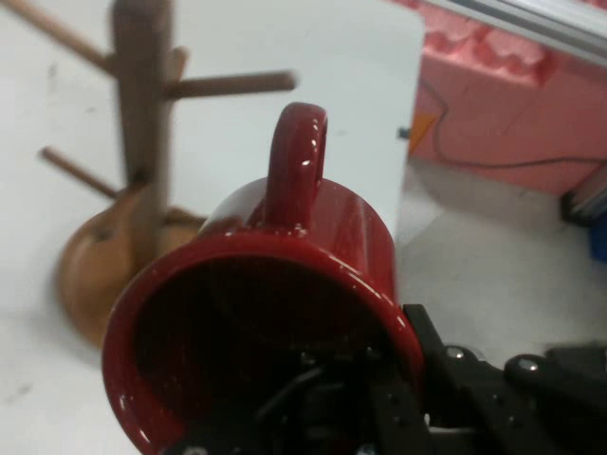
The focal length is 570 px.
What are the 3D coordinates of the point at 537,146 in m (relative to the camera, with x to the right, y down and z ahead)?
(0.507, -0.176, 1.259)

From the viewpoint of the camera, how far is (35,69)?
58.6 centimetres

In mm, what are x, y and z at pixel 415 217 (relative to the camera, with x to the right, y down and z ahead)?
(250, -21, 1282)

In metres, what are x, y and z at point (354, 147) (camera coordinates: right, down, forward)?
(0.055, -0.088, 0.629)

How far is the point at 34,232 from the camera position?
1.666ft

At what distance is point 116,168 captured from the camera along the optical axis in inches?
21.84

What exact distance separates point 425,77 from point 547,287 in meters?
0.544

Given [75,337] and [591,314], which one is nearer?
[75,337]

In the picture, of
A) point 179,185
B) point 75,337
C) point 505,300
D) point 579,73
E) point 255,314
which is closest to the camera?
point 255,314

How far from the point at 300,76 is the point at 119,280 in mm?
318

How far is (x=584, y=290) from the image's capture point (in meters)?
1.300

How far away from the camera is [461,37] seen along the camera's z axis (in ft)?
3.573

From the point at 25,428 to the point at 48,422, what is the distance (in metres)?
0.017

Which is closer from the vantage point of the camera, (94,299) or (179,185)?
(94,299)

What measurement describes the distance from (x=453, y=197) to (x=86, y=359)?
102.7cm

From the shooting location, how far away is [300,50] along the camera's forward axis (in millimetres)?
678

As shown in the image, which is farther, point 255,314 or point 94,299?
point 94,299

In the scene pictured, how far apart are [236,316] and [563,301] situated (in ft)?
4.011

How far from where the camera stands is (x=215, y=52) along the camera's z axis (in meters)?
0.650

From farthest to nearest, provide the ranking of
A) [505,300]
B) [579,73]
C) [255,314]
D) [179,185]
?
1. [505,300]
2. [579,73]
3. [179,185]
4. [255,314]

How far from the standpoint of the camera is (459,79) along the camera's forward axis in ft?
3.683

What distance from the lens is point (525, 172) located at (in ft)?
4.408

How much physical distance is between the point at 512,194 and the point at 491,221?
105mm
